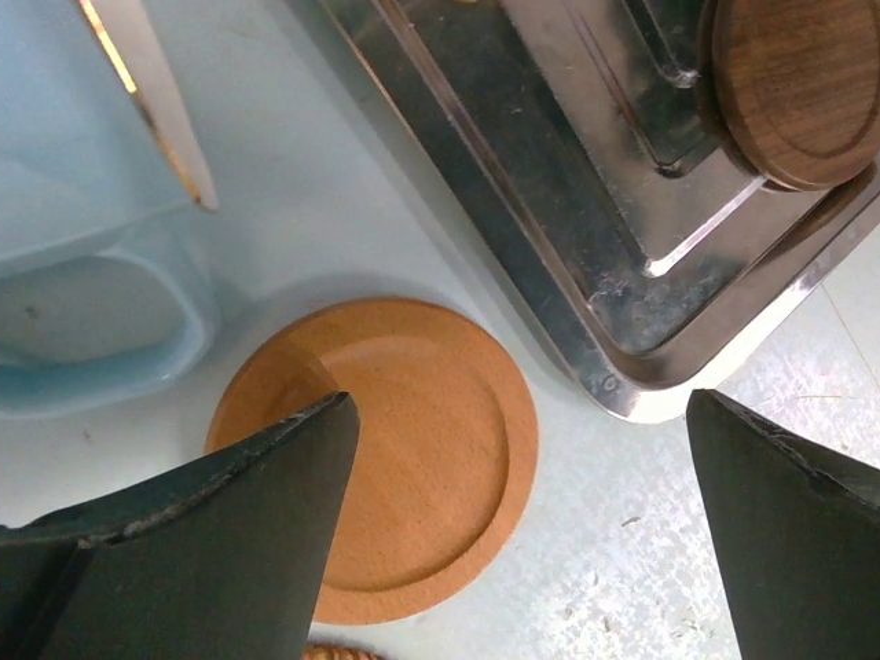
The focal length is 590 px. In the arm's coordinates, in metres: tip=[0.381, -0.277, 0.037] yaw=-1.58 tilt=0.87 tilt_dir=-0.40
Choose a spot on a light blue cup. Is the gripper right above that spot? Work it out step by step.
Light blue cup: pixel (59, 189)
Where the gripper would land: (486, 391)
Gap right in the picture: about -0.098 m
Gap up in the picture: about 0.053 m
Picture right, in the arm's axes = (cos(yaw), sin(yaw)) = (cos(-1.58), sin(-1.58)) = (-0.009, -1.000)
Picture up, in the arm's axes = (-sin(yaw), cos(yaw)) = (1.000, -0.009)
Move = gap right * picture right + gap up * picture up = -0.098 * (-0.009, -1.000) + 0.053 * (1.000, -0.009) = (0.054, 0.098) m
Target = tip + move = (0.381, -0.277) + (0.054, 0.098) = (0.435, -0.179) m
Length of the move = sqrt(0.054^2 + 0.098^2) = 0.112 m
Lined up (within 0.02 m)? 0.112 >= 0.02, so no
